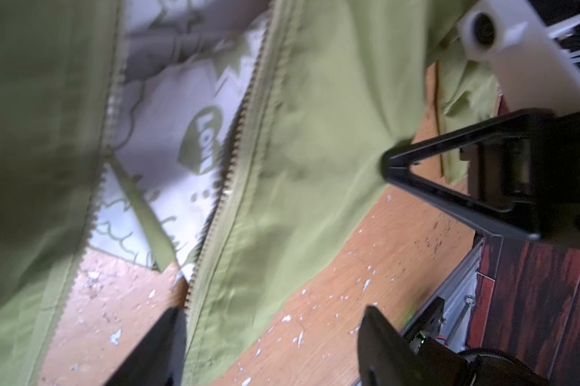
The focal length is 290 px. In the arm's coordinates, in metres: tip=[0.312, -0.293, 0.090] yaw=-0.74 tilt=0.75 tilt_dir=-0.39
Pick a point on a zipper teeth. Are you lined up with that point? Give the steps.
Zipper teeth: at (234, 178)
Where the gripper would land if lowered straight down: (175, 246)
Error right in the image ≈ 0.024 m
Error up in the image ≈ 0.030 m
Image right, in the arm's axes = (cos(yaw), sin(yaw)) = (cos(-0.74), sin(-0.74)) = (0.738, -0.674)
Image up, in the arm's axes = (-sin(yaw), cos(yaw)) = (0.674, 0.738)
Move = error right * image right + error up * image up = 0.024 * (0.738, -0.674) + 0.030 * (0.674, 0.738) = (0.038, 0.006) m
New position = tip + move = (0.312, -0.293) + (0.038, 0.006) = (0.350, -0.287) m
Length of the move = sqrt(0.038^2 + 0.006^2) = 0.038 m
Lined up (within 0.02 m)? 0.038 >= 0.02, so no
